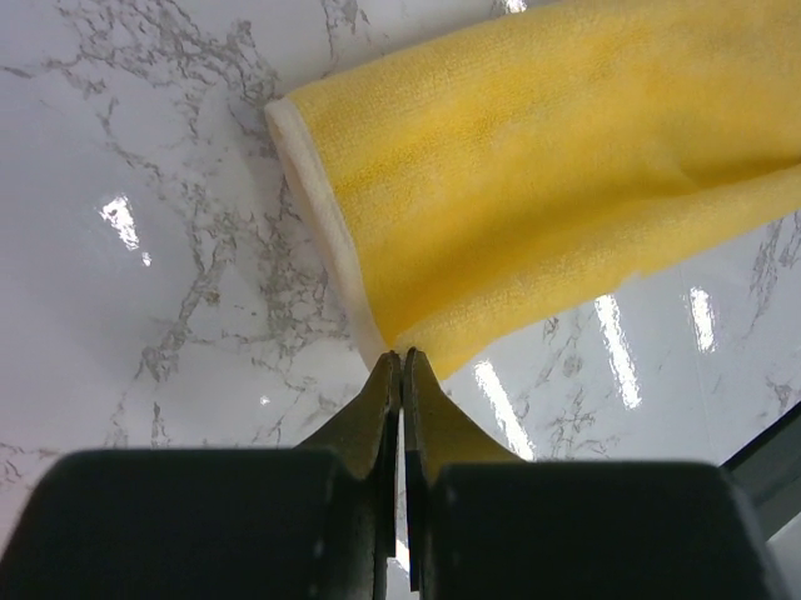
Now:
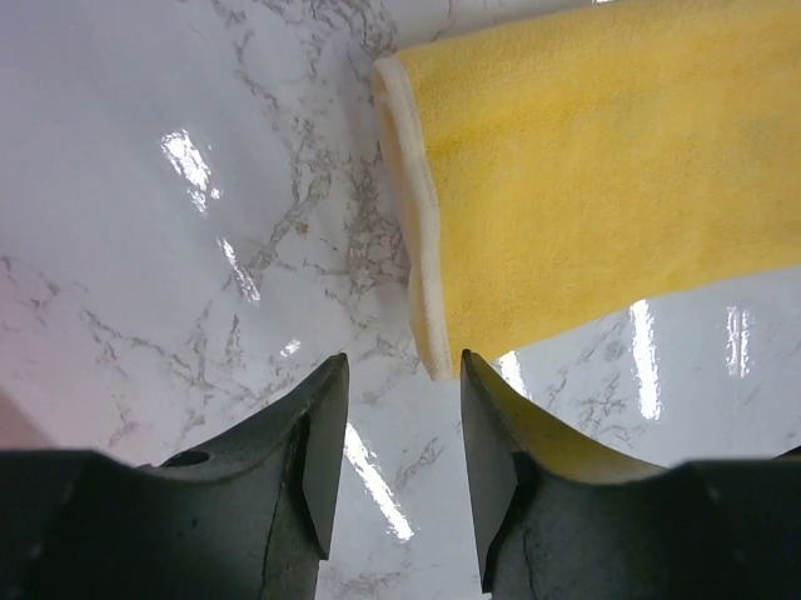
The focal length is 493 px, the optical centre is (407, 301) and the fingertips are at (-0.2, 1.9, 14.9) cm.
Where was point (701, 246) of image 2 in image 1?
[639, 236]
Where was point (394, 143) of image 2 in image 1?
[301, 188]
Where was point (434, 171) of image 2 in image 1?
[346, 212]
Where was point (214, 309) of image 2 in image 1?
[129, 401]
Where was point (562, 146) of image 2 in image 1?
[485, 165]
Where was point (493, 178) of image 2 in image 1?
[413, 208]
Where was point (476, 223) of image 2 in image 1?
[401, 260]
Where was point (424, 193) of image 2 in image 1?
[338, 236]
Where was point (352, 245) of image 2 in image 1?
[272, 307]
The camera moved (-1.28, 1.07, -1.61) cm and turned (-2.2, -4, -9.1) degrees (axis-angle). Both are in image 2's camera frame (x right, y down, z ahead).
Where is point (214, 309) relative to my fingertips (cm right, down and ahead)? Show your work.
Match in image 1: (129, 401)
Lens distortion: small
With the camera's turn undone = (129, 401) rotated by (2.2, 4, 9.1) degrees = (164, 338)
Shift in x = 164 - 214 = -50 px
Pixels from centre = 164 - 407 = -243 px
Depth = (focal length * move right - pixels from centre * move ahead) / shift = (493 * (-1.28) - (-243) * (-1.61)) / (-50) = (-631.04 - 391.23) / (-50) = -1022.27 / (-50) = 20.4 cm
Right of the camera = (x - centre x) * depth / focal length = (214 - 407) * 20.4 / 493 = -8.0 cm
Down from the camera = (y - centre y) * depth / focal length = (309 - 301) * 20.4 / 493 = 0.3 cm
Offset = (right, down, depth) - fingertips = (-8.0, 0.3, 20.4) - (-0.2, 1.9, 14.9) = (-7.8, -1.6, 5.5) cm
Between the fingers? no
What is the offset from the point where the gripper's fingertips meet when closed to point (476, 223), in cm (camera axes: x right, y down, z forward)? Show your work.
Match in image 1: (401, 260)
Lens distortion: small
With the camera's turn undone = (401, 260) rotated by (2.2, 4, 9.1) degrees = (443, 243)
Shift in x = 443 - 476 = -33 px
Pixels from centre = 443 - 407 = 36 px
Depth = (focal length * move right - pixels from centre * move ahead) / shift = (493 * (-1.28) - 36 * (-1.61)) / (-33) = (-631.04 - (-57.96)) / (-33) = -573.08 / (-33) = 17.4 cm
Right of the camera = (x - centre x) * depth / focal length = (476 - 407) * 17.4 / 493 = 2.4 cm
Down from the camera = (y - centre y) * depth / focal length = (223 - 301) * 17.4 / 493 = -2.8 cm
Offset = (right, down, depth) - fingertips = (2.4, -2.8, 17.4) - (-0.2, 1.9, 14.9) = (2.6, -4.7, 2.5) cm
Between the fingers? no
